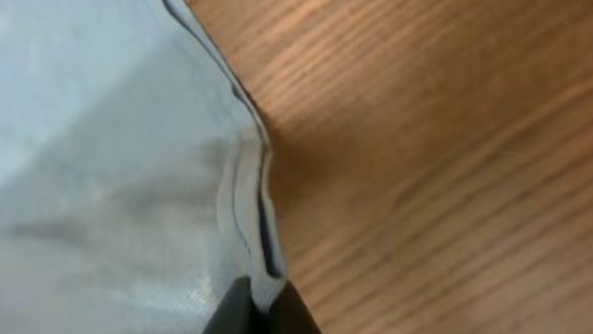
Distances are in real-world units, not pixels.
Measured point to point, the spot at column 134, row 285 and the spot at column 279, row 159 are 11.2 centimeters apart.
Measured point to point, the spot at column 211, row 111 and the spot at column 324, row 50 are 6.3 centimeters apart.
Measured point to point, the spot at column 54, row 237 and the spot at column 31, row 308 are 5.4 centimeters apart.
Of the spot at column 195, row 25 and the spot at column 31, row 308, the one sitting further away is the spot at column 31, row 308.
Along the camera's viewing axis, the spot at column 279, row 159 is 23.7 centimeters out.
Relative to the camera, the spot at column 54, row 237 sits at a depth of 26.5 centimeters.
From where the picture was taken, the spot at column 211, row 111 is about 23.5 centimeters away.
The spot at column 134, row 285 sits 26.6 centimeters from the camera.
